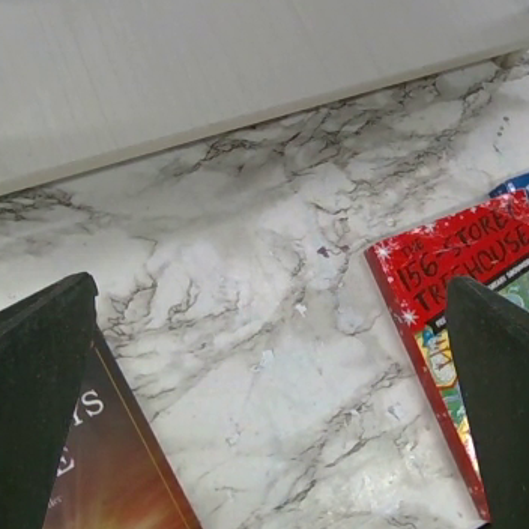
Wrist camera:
In the camera's view, which way would the Dahl book at (119,511) need to slide to line up with the red book at (493,244): right or left? right
If this image loads line by line from the top down, which of the Dahl book at (119,511) or the red book at (493,244) appears on screen first? the red book
Would a gripper moving from the Dahl book at (119,511) to the red book at (493,244) need to go leftward in the frame? no
